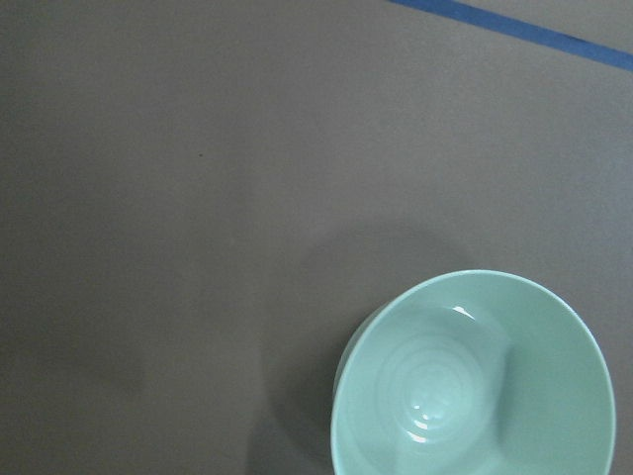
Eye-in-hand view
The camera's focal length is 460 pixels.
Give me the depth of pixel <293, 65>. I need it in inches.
It's roughly 8.4 in from the lens.
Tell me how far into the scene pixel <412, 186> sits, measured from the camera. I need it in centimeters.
Depth: 22.2 cm.
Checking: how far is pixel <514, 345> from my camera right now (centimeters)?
I'd say 20.9 cm.
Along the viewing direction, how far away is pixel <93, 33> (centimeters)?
Estimated at 19.8 cm.
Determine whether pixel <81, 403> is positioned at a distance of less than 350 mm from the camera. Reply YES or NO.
YES.
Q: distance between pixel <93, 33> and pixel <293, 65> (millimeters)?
About 87 mm apart.
